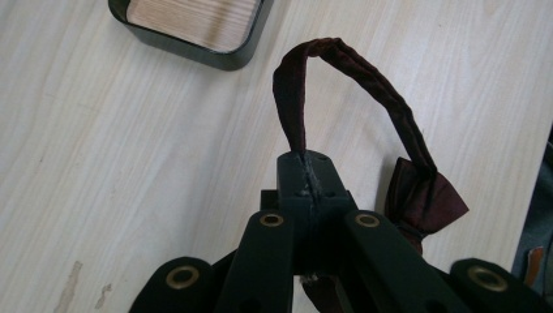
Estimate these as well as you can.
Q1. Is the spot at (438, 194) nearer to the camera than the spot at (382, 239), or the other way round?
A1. The spot at (382, 239).

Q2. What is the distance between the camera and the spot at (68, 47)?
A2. Approximately 211 mm.

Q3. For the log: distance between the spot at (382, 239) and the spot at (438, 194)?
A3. Approximately 145 mm.

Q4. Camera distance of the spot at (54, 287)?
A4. Approximately 195 mm.

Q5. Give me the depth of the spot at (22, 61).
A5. Approximately 209 mm.

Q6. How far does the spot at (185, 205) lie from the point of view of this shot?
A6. Approximately 201 mm.

